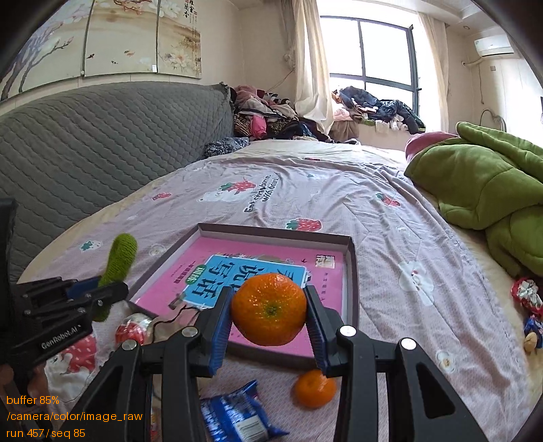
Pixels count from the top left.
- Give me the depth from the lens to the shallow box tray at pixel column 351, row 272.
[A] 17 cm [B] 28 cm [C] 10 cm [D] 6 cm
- B
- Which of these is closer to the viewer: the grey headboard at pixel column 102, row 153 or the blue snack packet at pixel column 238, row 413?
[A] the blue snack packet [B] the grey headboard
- A
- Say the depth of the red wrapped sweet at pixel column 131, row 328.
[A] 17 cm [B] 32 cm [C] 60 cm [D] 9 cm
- A
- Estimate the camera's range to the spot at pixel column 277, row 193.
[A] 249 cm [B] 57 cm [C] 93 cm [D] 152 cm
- B
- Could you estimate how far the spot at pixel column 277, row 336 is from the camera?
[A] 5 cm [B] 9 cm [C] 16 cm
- B
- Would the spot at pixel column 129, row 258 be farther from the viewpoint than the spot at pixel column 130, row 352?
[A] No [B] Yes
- B
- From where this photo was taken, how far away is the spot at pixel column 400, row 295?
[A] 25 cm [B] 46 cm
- A
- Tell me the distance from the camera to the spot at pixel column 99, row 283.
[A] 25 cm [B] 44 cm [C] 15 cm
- C
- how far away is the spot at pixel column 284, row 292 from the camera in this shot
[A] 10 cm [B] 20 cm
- A
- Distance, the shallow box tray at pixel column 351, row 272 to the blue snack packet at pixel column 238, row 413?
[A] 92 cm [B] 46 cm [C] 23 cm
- C
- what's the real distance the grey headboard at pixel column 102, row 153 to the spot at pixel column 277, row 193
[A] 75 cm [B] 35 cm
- A
